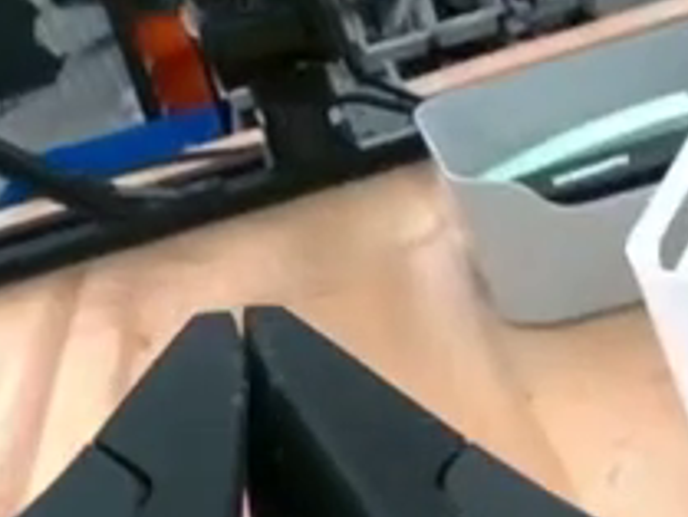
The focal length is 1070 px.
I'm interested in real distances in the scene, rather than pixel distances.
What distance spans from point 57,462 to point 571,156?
0.31 m

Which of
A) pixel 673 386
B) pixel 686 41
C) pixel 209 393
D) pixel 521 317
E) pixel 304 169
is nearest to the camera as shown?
pixel 209 393

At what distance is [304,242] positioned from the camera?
692 millimetres

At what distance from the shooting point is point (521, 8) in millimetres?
2474

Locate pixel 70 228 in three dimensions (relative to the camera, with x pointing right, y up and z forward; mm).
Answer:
(-203, 21, 771)

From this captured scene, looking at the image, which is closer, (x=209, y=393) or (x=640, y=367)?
(x=209, y=393)

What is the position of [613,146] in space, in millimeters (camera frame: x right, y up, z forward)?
(130, 57, 564)

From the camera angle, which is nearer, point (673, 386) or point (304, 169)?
point (673, 386)

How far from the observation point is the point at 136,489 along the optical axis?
6.7cm

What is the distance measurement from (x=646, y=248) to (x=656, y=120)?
7.05 inches

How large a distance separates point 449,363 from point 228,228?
10.31 inches

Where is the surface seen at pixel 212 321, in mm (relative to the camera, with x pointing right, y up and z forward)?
(-13, -6, 102)

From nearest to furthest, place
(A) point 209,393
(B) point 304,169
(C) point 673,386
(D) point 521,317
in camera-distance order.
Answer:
(A) point 209,393, (C) point 673,386, (D) point 521,317, (B) point 304,169

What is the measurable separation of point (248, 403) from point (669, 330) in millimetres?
338

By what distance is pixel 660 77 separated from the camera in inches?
24.08

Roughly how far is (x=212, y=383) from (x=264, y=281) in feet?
1.88

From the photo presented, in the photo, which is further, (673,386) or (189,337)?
(673,386)

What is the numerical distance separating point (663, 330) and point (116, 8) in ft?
1.14

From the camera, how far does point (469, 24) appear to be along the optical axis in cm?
238.5

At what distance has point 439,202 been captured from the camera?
68.9 cm

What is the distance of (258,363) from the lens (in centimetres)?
9.1

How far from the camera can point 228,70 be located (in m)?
0.72

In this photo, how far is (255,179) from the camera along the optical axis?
0.76 metres
